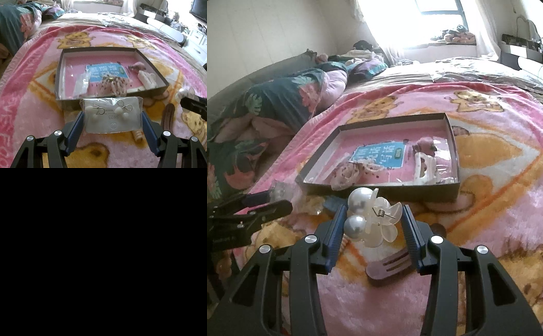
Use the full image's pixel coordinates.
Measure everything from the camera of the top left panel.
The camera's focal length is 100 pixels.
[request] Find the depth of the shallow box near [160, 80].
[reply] 29.4 cm
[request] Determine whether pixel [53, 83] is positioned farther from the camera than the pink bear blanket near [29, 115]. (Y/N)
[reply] Y
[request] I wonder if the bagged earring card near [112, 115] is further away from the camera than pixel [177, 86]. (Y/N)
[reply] N
